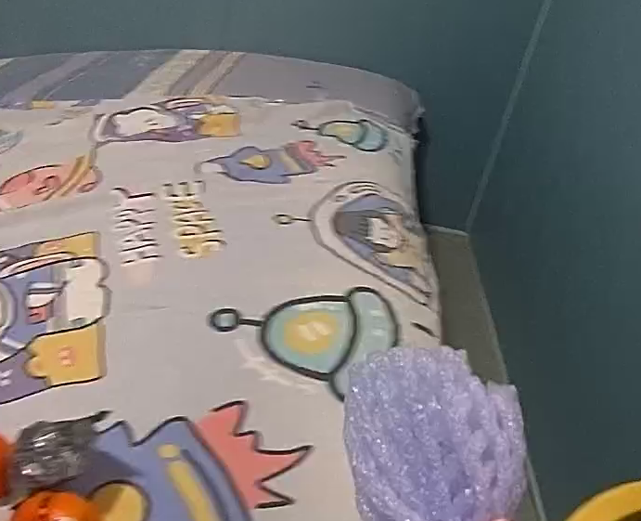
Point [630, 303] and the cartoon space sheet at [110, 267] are 0.711 m apart.
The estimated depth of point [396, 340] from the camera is 0.516 m.
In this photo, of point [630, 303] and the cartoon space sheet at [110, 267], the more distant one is point [630, 303].
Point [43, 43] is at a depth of 1.617 m.
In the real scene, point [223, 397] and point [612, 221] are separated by 0.745 m, point to point.
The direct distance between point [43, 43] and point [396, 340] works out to 1.698 m.
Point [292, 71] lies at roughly 1.434 m from the camera.
